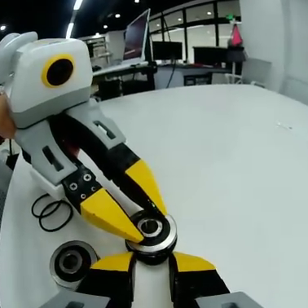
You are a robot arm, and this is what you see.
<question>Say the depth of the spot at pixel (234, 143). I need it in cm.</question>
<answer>26.8 centimetres.</answer>
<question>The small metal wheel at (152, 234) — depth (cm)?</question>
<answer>11.6 centimetres.</answer>
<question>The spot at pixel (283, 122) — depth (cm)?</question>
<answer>36.2 centimetres.</answer>
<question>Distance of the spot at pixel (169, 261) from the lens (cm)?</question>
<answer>9.8 centimetres.</answer>
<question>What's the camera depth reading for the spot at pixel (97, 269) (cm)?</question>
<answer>7.6 centimetres.</answer>
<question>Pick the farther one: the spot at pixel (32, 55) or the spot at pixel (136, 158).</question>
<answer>The spot at pixel (136, 158).</answer>
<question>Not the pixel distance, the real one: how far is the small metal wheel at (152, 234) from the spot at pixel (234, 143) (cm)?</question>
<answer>21.8 centimetres.</answer>
